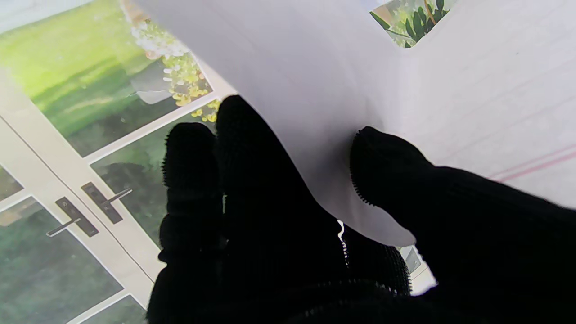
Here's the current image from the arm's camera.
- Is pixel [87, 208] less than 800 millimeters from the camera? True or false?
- True
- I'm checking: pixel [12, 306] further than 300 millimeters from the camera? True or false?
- True
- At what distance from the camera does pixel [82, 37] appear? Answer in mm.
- About 328 millimeters
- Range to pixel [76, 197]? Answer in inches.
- About 14.3 inches
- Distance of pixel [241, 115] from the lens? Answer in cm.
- About 8.3 centimeters
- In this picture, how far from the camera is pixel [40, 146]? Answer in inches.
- About 13.2 inches
